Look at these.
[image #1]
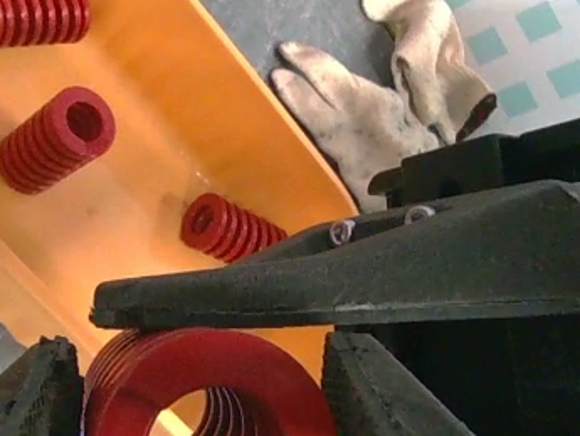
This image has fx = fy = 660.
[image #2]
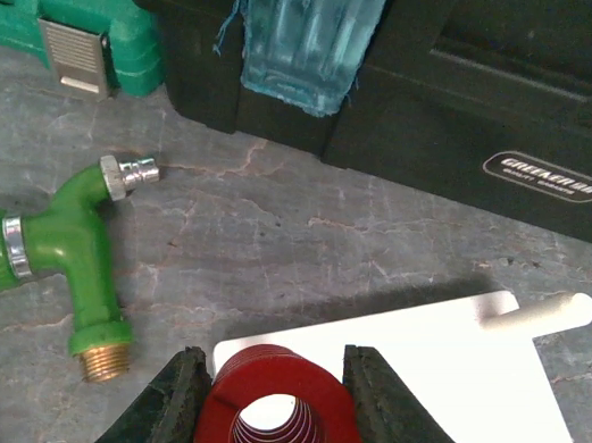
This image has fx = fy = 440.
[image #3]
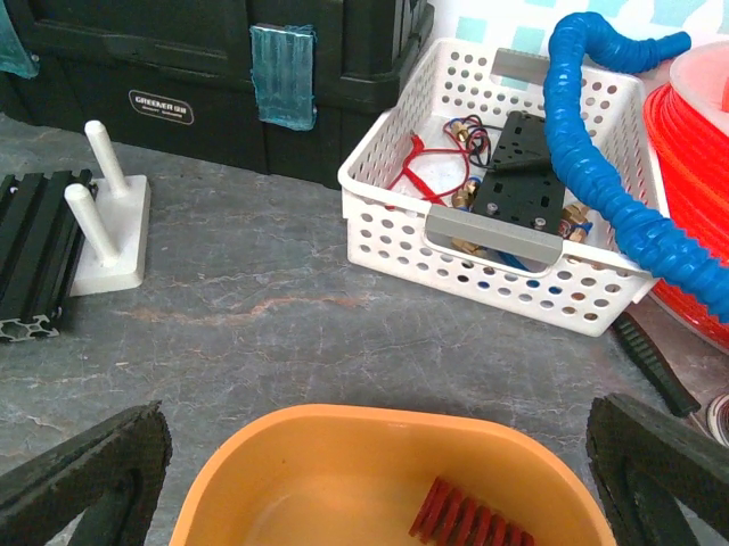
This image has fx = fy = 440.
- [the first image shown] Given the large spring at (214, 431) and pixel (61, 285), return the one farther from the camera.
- pixel (61, 285)
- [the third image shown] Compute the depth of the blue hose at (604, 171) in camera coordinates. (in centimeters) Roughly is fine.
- about 26 centimeters
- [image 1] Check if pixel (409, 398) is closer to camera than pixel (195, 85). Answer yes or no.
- yes
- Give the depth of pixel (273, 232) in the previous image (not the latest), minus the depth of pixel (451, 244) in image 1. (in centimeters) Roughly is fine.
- 13 centimeters
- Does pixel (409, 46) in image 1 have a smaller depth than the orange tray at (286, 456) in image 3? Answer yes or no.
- no
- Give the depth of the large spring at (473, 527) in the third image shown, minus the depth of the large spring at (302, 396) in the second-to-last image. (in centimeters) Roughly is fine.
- 12 centimeters
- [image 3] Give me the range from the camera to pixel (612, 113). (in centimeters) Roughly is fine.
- about 44 centimeters
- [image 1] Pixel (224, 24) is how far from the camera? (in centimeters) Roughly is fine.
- about 42 centimeters
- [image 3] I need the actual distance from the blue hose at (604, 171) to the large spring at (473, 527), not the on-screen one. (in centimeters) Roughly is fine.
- about 21 centimeters
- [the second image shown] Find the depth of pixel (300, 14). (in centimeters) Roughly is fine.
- about 17 centimeters
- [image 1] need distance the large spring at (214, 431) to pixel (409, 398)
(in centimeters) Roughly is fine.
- about 4 centimeters
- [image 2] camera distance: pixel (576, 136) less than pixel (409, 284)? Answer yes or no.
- yes
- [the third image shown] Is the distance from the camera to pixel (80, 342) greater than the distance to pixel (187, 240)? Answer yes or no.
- no
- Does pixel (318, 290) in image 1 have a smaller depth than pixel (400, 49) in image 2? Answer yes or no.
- yes
